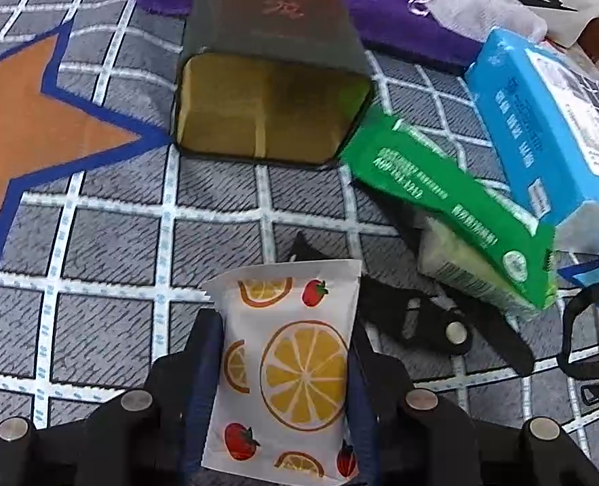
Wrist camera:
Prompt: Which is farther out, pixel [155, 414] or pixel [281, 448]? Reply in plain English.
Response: The more distant is pixel [281, 448].

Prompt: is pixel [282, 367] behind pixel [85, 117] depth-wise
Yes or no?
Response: No

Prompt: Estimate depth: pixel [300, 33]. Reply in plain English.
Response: Roughly 6.1 in from the viewpoint.

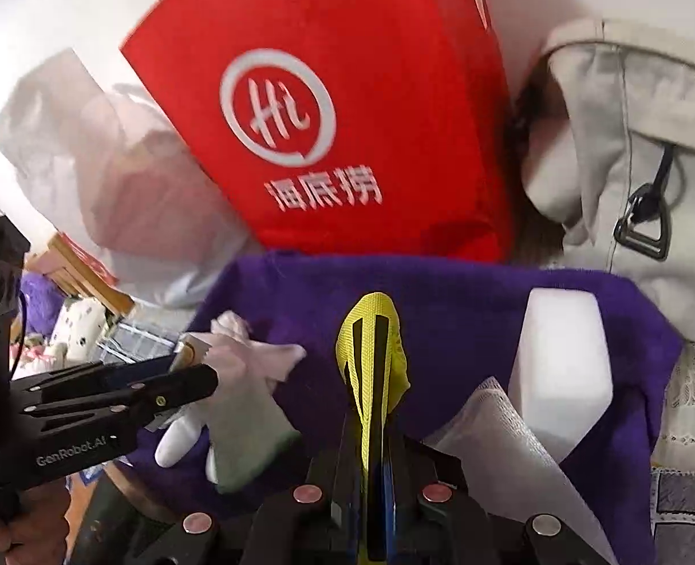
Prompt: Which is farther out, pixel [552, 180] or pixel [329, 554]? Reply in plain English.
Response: The more distant is pixel [552, 180].

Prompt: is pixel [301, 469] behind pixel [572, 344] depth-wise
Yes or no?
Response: Yes

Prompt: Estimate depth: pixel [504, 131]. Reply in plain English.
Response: Roughly 7.7 in from the viewpoint.

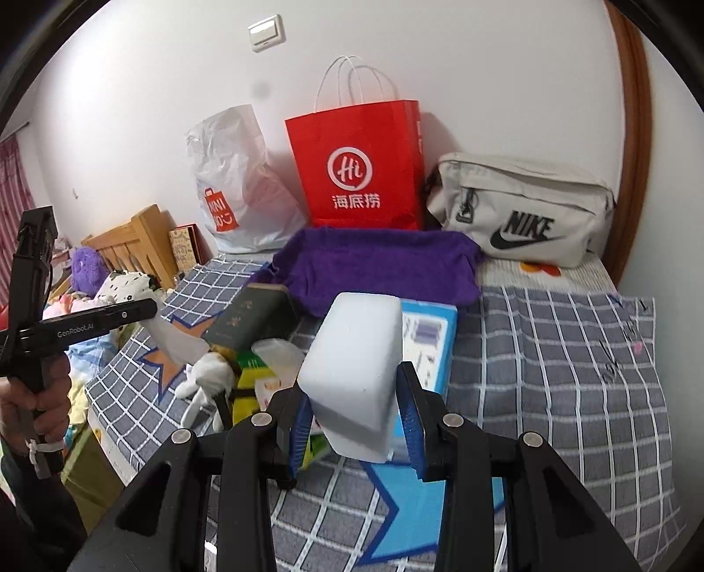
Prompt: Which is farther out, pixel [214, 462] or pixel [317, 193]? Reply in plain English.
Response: The more distant is pixel [317, 193].

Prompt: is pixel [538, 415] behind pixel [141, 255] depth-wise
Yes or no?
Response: No

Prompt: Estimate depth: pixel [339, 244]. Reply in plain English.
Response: Roughly 20.8 in from the viewpoint.

